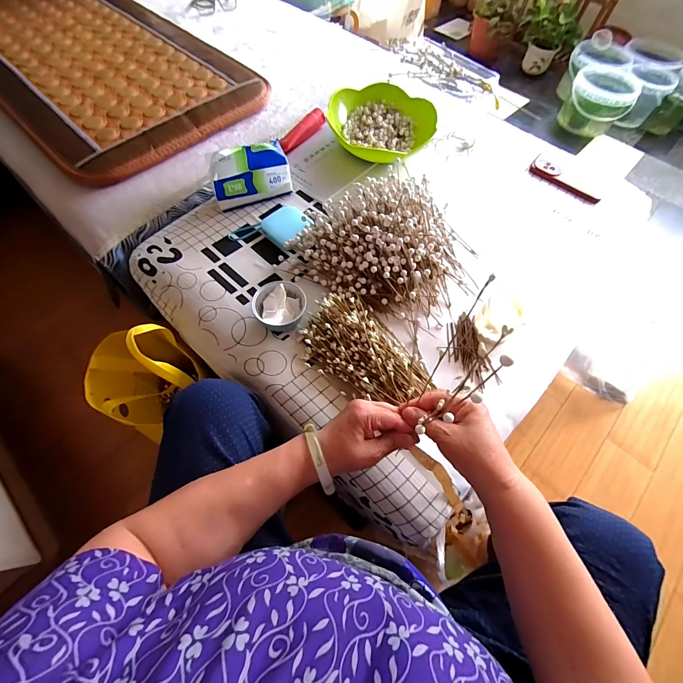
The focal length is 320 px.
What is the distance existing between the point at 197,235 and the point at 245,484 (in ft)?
1.533

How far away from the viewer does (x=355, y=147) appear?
0.672 metres

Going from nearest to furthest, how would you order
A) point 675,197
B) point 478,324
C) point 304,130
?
point 478,324, point 304,130, point 675,197

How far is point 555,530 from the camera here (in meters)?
0.268

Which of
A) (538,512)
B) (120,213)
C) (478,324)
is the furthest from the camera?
(120,213)

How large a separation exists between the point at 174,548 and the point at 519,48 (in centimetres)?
274.6

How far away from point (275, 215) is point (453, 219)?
0.350 m

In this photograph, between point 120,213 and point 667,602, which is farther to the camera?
point 667,602

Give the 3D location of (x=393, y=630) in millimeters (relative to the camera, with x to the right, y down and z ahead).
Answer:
(35, 191, 209)

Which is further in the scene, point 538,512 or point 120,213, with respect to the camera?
point 120,213

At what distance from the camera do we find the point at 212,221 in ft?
1.991

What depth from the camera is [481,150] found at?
2.440ft

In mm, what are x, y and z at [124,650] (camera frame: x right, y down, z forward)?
(-123, 176, 179)

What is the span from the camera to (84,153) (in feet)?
2.011

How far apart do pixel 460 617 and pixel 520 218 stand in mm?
687

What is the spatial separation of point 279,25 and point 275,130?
1.622ft

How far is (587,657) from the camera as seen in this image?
235 millimetres

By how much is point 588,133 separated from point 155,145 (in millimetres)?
1922

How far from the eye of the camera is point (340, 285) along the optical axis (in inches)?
20.97

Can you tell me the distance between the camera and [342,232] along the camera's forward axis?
51.7 centimetres

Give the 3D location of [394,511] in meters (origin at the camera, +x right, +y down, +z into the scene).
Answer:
(0.070, 0.224, 0.416)

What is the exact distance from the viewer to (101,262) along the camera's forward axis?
600 mm

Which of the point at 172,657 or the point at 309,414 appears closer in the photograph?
the point at 172,657
